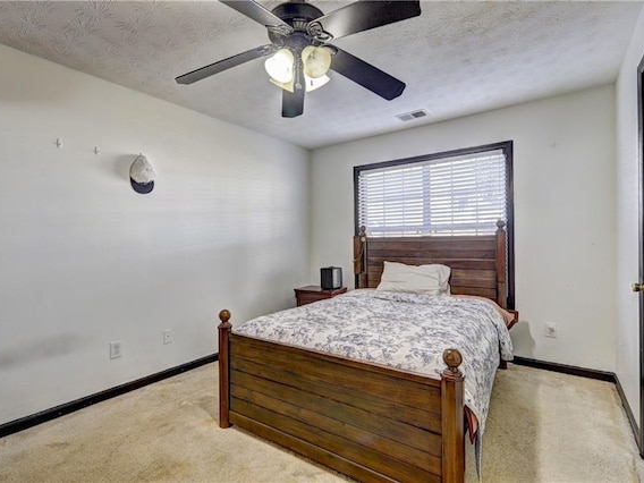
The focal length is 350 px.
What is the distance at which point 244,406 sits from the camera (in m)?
2.20

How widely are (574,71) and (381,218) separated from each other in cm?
219

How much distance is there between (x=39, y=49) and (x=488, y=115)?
12.0ft

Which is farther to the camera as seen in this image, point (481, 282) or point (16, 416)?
point (481, 282)

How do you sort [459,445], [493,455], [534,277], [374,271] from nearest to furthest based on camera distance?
[459,445]
[493,455]
[534,277]
[374,271]

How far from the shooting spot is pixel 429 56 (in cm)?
240

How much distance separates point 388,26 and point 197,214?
230 centimetres

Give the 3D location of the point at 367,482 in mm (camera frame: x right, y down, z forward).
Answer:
(219, 1153, 1678)

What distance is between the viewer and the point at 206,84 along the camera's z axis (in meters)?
2.80

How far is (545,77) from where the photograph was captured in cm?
275

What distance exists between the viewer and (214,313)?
3553mm

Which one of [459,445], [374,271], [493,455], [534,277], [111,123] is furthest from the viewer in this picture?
[374,271]

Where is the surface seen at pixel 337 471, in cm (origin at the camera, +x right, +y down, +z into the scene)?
(8, 118, 180)

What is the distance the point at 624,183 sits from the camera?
2534mm

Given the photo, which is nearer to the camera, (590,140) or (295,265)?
(590,140)

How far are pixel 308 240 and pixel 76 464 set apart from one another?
11.0ft

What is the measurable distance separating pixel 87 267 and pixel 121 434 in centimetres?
120

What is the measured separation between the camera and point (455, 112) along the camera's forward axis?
137 inches

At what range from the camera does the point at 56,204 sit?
2.43 meters

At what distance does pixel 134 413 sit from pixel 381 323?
72.7 inches

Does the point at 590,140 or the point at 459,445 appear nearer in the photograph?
the point at 459,445

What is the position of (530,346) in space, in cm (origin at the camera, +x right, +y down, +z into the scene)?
(194, 98, 328)

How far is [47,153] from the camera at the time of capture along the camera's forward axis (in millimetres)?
2394
